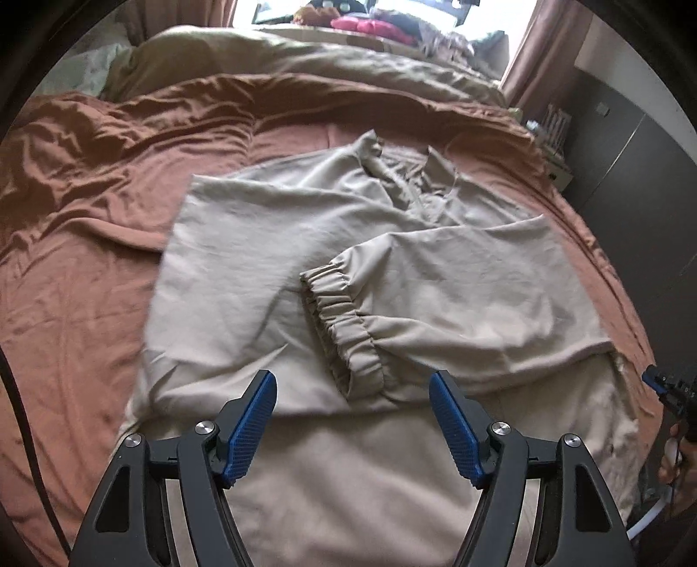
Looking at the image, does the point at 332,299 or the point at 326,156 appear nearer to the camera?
the point at 332,299

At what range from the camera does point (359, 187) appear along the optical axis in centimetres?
33.0

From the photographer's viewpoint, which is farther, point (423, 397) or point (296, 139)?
point (296, 139)

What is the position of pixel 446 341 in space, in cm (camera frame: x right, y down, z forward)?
(7.8, 3.1, 20.7)

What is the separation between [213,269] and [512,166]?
0.709 m

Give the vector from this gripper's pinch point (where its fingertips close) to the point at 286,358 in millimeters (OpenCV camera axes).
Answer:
(-49, 8, 70)

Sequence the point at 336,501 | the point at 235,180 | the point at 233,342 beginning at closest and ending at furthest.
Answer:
the point at 336,501 → the point at 233,342 → the point at 235,180

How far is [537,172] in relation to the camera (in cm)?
54.4

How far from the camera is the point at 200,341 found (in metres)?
0.186

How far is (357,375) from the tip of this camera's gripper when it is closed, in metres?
0.061

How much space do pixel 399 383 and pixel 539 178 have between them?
0.723 m

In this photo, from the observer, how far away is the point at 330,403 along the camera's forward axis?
0.187 meters

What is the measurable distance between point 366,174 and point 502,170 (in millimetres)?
415

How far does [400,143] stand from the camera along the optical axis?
0.467m

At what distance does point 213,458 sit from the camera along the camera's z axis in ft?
0.209

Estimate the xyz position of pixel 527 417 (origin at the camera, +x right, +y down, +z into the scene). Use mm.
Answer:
(179, 115, 210)

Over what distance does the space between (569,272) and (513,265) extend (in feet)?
0.583

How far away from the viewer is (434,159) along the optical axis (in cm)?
41.4

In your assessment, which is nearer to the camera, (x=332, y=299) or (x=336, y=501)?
(x=336, y=501)

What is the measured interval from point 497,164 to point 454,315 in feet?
1.703

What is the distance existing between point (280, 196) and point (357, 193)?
9.8cm

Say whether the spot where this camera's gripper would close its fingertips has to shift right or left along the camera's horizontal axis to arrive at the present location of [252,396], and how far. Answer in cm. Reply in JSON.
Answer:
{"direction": "left", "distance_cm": 3.7}

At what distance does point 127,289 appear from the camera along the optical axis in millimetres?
209

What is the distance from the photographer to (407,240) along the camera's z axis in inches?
11.57

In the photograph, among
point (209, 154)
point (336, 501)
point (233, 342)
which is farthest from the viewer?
point (209, 154)

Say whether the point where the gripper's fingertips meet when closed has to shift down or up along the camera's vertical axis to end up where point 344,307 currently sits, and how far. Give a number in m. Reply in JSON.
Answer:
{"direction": "up", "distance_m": 0.032}

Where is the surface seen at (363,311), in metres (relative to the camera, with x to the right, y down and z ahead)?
(0.011, 0.007, 0.226)
